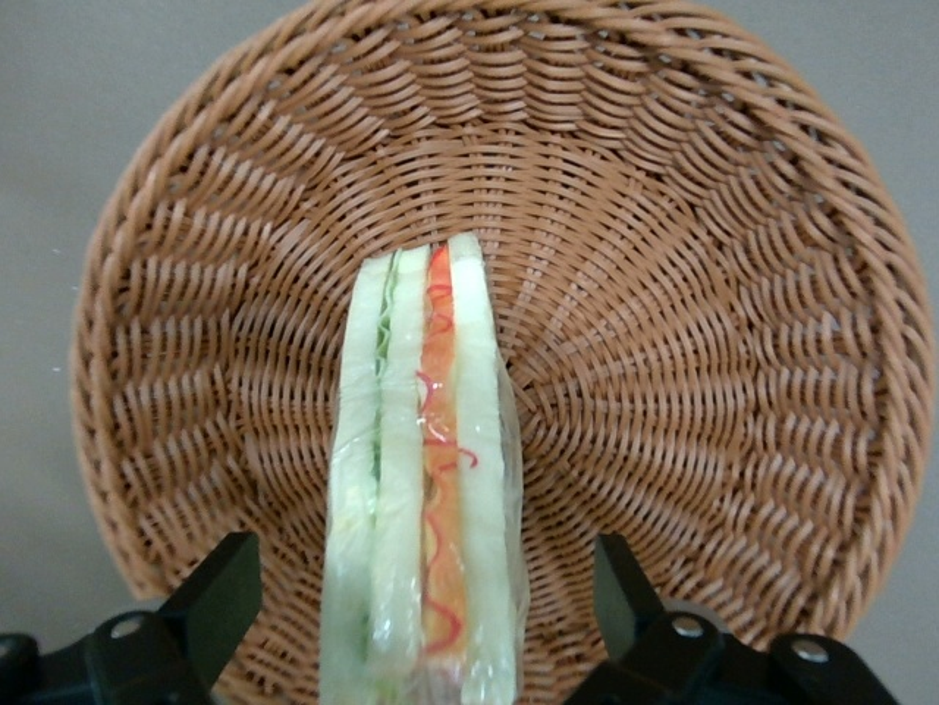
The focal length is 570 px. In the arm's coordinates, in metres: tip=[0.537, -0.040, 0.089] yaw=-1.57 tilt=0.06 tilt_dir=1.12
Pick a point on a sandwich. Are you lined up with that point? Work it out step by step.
Sandwich: pixel (426, 501)
Spot straight below the gripper: (431, 542)
Gap right in the picture ≈ 0.000 m
Gap up in the picture ≈ 0.017 m
Picture right, in the arm's axes = (cos(yaw), sin(yaw)) = (cos(-1.57), sin(-1.57)) = (0.001, -1.000)
Picture up, in the arm's axes = (-sin(yaw), cos(yaw)) = (1.000, 0.001)
Move = gap right * picture right + gap up * picture up = 0.000 * (0.001, -1.000) + 0.017 * (1.000, 0.001) = (0.017, 0.000) m
Goal = tip + move = (0.537, -0.040) + (0.017, 0.000) = (0.554, -0.040) m
Length of the move = sqrt(0.017^2 + 0.000^2) = 0.017 m
Lined up (within 0.02 m)? 0.017 < 0.02, so yes
